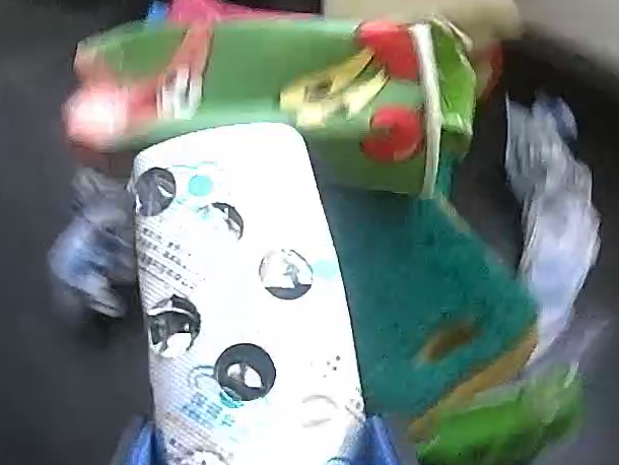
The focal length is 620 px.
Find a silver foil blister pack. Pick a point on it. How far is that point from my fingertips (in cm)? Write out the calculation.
Where the fingertips would meet: pixel (271, 453), depth ≈ 12.9 cm
Silver foil blister pack: pixel (253, 388), depth ≈ 11.7 cm
Forward = object depth - fingertip depth = 11.7 - 12.9 = -1.2 cm
Right of the fingertips ≈ -0.4 cm
Down from the fingertips ≈ -1.6 cm
Total distance = √(forward² + right² + down²) = √((-1.2)² + (-0.4)² + (-1.6)²) = 2.0 cm
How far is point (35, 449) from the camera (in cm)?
22.0
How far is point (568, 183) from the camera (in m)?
0.237
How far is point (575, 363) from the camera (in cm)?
22.7
